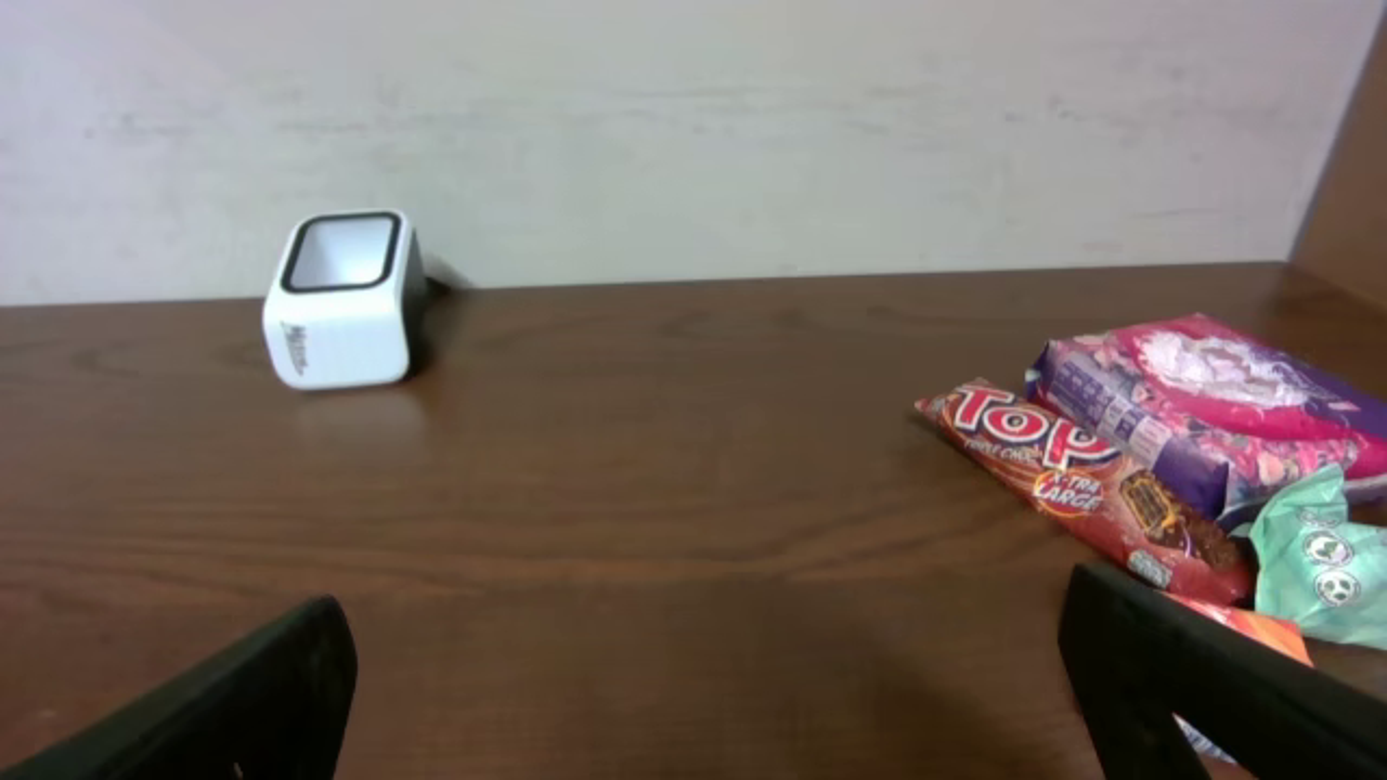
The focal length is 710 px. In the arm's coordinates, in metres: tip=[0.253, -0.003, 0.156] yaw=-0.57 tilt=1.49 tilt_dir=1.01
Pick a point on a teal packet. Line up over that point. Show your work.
Teal packet: pixel (1323, 553)
Spot straight below the gripper: below the picture
Error right in the picture ≈ 0.241 m
Error up in the picture ≈ 0.140 m
Picture right, in the arm's axes = (cos(yaw), sin(yaw)) = (cos(-0.57), sin(-0.57)) = (0.842, -0.540)
Picture up, in the arm's axes = (-sin(yaw), cos(yaw)) = (0.540, 0.842)
Move = error right × picture right + error up × picture up = 0.241 × (0.842, -0.540) + 0.140 × (0.540, 0.842) = (0.279, -0.012) m
Goal = tip + move = (0.253, -0.003) + (0.279, -0.012) = (0.532, -0.015) m
Distance to move = √(0.279² + (-0.012)²) = 0.279 m
Lined up already (within 0.02 m)? 0.279 ≥ 0.02, so no
